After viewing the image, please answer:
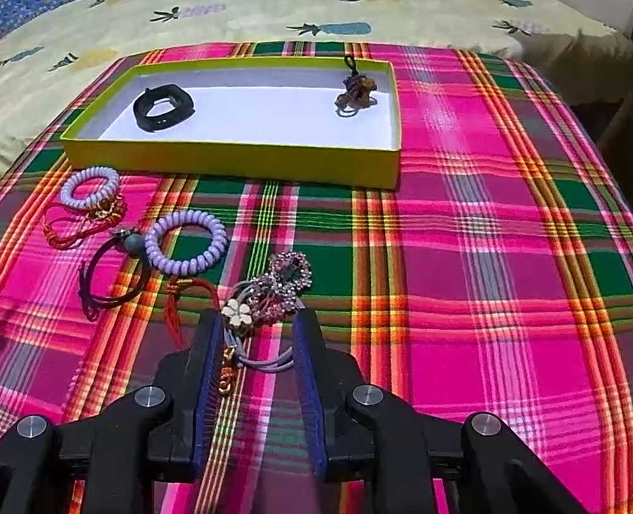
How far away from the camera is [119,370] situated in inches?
7.21

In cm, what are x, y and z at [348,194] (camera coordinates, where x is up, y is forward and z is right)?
(4.2, 26.7, 2.2)

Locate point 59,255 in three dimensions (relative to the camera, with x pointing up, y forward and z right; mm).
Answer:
(-2, 231, -178)

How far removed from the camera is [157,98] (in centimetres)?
35.2

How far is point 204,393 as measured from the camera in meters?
0.082

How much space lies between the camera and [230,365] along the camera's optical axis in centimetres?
18.9

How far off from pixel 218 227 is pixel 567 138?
333mm

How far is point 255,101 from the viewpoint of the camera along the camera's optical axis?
349 mm

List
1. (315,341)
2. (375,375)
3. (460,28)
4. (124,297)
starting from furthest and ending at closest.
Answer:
(460,28) > (124,297) > (375,375) > (315,341)

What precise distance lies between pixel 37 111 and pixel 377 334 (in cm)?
65.3

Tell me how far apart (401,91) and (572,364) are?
0.292 metres

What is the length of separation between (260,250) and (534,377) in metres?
0.178

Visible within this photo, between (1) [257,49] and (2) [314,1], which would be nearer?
(1) [257,49]

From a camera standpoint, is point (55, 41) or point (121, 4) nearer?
point (55, 41)

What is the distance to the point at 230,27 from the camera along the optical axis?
0.703m

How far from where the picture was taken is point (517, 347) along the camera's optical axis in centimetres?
19.2

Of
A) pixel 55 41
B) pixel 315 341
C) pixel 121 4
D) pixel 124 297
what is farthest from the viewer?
pixel 121 4

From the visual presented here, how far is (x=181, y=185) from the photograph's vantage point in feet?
0.900

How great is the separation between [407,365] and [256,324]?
0.082 meters

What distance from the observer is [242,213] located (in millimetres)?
256

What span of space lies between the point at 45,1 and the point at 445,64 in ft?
4.747

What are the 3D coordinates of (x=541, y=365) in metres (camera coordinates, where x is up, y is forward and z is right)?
(-0.061, 0.185, 0.126)
